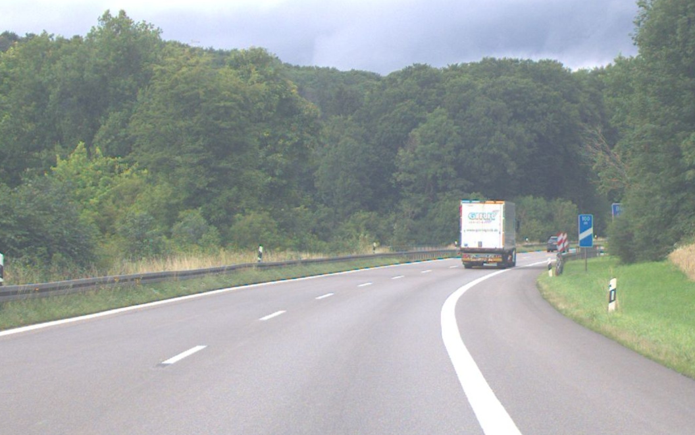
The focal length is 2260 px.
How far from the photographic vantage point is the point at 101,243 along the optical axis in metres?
62.1

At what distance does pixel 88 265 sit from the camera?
60.8m

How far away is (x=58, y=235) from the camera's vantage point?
59883 millimetres

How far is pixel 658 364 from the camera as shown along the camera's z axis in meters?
29.0

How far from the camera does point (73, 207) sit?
205 feet

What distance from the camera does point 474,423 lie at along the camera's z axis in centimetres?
1951
